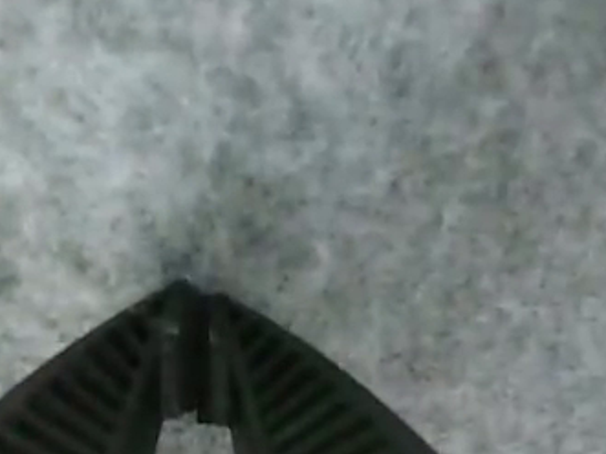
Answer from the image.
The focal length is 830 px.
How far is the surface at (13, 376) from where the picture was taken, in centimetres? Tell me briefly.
The surface at (13, 376) sits about 12.8 centimeters away.
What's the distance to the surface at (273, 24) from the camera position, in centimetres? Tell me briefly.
I'd estimate 11.4 centimeters.
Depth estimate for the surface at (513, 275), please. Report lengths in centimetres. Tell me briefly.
13.1 centimeters, roughly.
